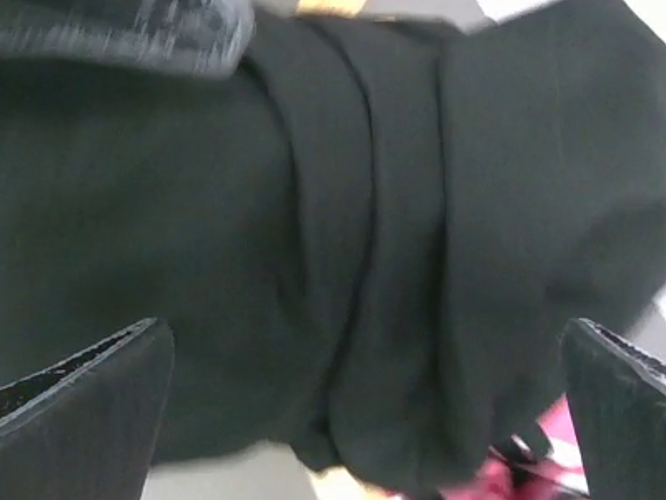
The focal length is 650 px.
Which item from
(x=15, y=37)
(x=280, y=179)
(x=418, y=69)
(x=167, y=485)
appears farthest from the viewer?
(x=167, y=485)

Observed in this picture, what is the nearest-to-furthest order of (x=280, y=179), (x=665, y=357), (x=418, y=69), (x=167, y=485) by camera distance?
(x=280, y=179) < (x=418, y=69) < (x=167, y=485) < (x=665, y=357)

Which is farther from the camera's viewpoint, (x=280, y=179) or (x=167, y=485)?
(x=167, y=485)

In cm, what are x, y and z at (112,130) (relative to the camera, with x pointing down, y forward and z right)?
(-2.1, 12.0, -4.0)

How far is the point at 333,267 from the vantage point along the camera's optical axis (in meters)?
0.134

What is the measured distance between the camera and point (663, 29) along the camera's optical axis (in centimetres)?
59.4

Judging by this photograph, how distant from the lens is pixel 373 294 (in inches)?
5.50

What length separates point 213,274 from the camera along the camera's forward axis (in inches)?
5.08

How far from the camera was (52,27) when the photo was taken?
0.107m

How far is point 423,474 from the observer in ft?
0.670

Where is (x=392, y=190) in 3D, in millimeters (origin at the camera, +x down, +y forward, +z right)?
(-12, 136, 13)

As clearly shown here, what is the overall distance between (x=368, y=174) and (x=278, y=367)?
0.045 metres

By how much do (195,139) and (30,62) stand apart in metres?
0.033

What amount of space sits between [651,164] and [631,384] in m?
0.078

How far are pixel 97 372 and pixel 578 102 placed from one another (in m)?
0.126

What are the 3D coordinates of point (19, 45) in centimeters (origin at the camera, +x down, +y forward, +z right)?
(-3.3, 10.9, -5.1)

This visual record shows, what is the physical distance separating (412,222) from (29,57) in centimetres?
8.1

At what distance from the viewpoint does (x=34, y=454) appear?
0.093m

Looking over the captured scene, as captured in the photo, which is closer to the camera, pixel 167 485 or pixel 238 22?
pixel 238 22

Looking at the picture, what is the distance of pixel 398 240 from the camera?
0.139 metres

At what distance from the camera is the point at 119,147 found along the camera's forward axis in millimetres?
119

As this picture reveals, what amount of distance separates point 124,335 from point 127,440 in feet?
0.064
